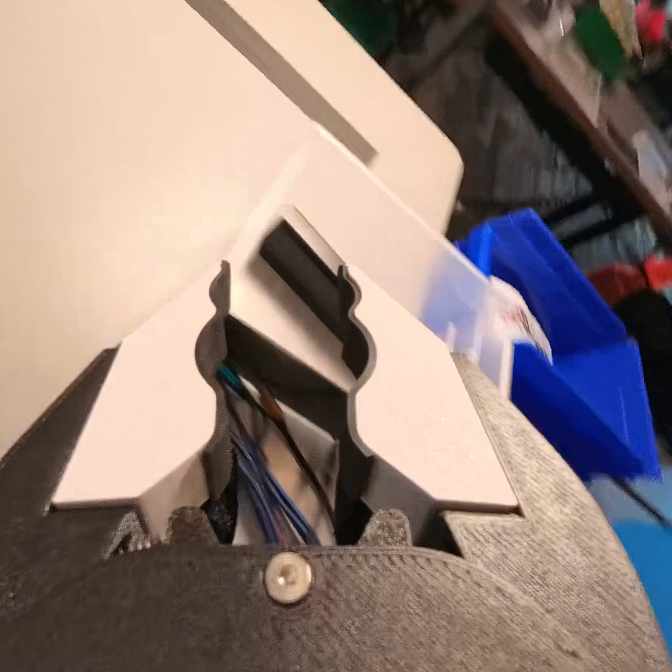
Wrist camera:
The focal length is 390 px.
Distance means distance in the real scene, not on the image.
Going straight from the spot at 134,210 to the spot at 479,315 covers 11.5in.
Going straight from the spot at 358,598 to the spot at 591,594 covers 1.3in.
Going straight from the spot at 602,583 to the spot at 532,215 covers 21.2in.
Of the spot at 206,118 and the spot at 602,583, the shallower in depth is the spot at 602,583.
